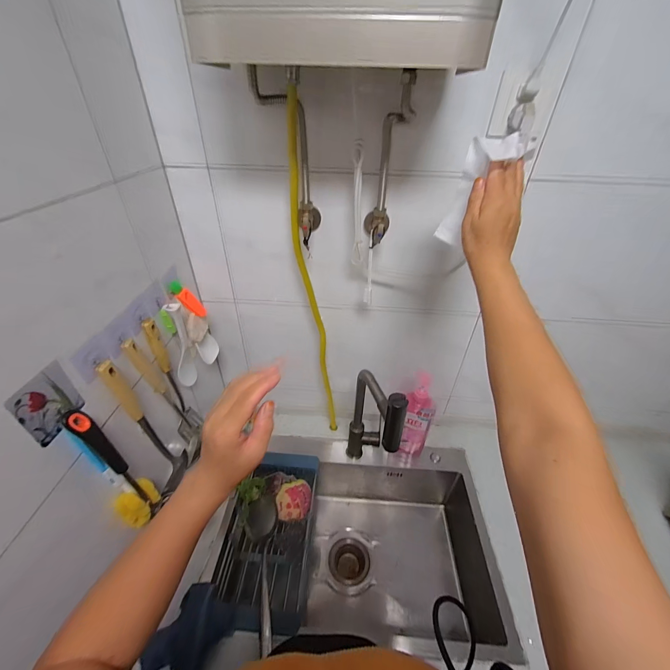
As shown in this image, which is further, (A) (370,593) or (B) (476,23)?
(A) (370,593)

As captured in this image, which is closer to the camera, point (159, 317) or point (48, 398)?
point (48, 398)

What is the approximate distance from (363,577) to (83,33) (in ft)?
3.995

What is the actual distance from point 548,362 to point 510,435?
0.265ft

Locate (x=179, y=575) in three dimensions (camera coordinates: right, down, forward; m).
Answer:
(-0.161, 0.250, 0.323)

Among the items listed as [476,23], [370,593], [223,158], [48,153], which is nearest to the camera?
[476,23]

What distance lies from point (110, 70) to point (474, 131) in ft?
1.930

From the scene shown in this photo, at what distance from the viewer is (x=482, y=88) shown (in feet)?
1.652

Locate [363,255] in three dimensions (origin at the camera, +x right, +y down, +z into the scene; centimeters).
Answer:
(5.8, -15.9, 62.2)

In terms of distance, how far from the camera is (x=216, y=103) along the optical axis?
21.36 inches

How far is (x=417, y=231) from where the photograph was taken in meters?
0.658

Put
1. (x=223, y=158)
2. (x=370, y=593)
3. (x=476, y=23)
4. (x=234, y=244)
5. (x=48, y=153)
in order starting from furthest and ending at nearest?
(x=370, y=593) > (x=234, y=244) > (x=223, y=158) > (x=48, y=153) > (x=476, y=23)

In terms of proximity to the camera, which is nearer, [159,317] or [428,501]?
[159,317]

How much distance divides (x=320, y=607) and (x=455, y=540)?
41.1 centimetres

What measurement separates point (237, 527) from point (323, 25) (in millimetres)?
992

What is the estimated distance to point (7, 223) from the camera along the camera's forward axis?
1.048 feet

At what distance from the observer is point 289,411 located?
972 mm

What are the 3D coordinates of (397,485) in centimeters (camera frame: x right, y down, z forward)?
(19.1, 46.4, 95.5)

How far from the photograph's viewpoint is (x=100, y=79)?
0.456m

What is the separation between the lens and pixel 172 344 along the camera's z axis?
2.151ft

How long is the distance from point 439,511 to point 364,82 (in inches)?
42.04

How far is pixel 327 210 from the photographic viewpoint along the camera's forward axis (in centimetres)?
63.6

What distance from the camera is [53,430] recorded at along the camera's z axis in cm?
39.5
